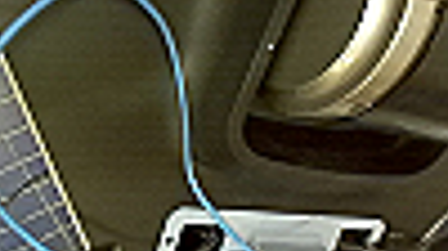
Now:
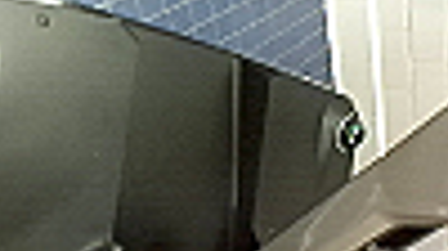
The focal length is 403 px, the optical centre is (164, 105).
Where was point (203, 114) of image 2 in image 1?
out of view
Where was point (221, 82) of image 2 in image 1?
out of view
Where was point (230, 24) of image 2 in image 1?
out of view
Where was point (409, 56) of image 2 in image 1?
out of view
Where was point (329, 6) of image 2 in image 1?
out of view
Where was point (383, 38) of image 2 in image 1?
out of view
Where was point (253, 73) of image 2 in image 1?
out of view
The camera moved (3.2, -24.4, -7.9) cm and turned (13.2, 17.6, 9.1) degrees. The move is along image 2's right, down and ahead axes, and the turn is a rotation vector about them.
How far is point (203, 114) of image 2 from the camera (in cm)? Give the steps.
In image 1: out of view, so can't triangulate
Estimated depth ≈ 46.5 cm
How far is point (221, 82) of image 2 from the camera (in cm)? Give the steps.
In image 1: out of view, so can't triangulate
Estimated depth ≈ 49.0 cm
